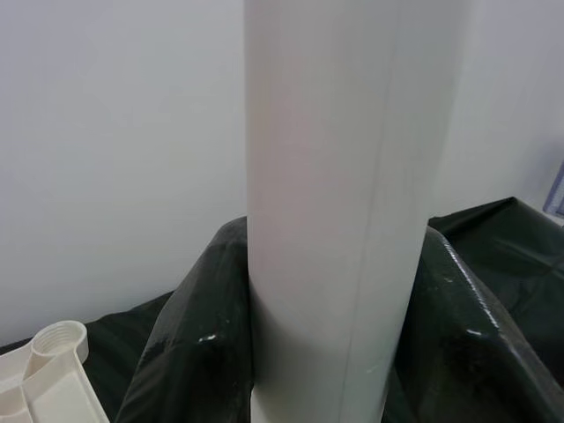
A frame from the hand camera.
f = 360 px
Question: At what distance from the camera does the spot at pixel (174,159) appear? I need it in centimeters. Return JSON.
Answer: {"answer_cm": 50.9}

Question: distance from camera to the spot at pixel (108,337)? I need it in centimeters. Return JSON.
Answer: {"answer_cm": 50.2}

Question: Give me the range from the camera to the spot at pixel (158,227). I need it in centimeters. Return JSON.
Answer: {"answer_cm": 53.0}

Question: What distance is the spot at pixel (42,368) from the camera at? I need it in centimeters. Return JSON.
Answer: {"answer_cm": 44.9}

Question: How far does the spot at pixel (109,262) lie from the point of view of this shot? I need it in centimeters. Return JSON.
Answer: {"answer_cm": 49.6}

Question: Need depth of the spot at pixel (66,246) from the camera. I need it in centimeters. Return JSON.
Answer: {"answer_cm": 45.6}

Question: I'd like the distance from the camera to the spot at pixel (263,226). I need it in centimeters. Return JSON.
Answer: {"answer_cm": 6.2}

